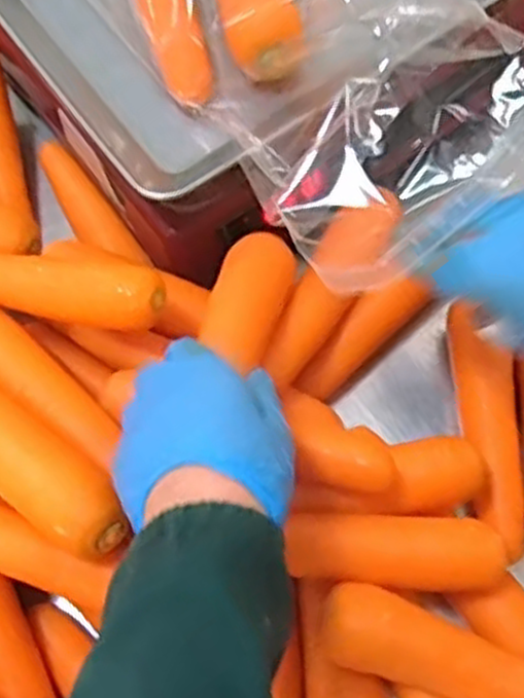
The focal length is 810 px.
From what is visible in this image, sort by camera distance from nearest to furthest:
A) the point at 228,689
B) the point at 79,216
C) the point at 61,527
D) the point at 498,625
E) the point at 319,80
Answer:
the point at 228,689 → the point at 61,527 → the point at 498,625 → the point at 319,80 → the point at 79,216

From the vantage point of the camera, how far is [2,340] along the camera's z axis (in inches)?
19.15

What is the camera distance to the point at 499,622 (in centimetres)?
45.0

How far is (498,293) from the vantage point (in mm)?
403

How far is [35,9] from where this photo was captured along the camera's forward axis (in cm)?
56.2

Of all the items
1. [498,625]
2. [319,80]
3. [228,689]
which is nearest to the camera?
[228,689]

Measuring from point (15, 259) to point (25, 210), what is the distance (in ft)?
0.36

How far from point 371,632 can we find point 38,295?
27.1cm

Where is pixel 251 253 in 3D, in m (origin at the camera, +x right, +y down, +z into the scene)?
(-0.006, -0.058, 0.511)

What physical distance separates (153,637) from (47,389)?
223 millimetres

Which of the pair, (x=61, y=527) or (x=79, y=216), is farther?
(x=79, y=216)

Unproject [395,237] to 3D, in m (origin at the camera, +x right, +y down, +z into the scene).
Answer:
(0.072, -0.058, 0.437)

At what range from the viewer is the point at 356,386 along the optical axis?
550 millimetres

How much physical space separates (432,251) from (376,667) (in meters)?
0.22

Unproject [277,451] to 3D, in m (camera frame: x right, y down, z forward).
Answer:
(0.007, 0.047, 0.365)

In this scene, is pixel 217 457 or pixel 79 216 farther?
pixel 79 216

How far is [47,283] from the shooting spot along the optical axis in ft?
1.61

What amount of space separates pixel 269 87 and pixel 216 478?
0.29m

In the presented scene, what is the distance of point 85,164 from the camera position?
0.60 metres

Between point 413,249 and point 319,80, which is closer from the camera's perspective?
point 413,249

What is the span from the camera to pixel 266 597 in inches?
12.55

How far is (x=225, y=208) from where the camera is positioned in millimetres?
526

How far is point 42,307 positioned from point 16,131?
201 mm
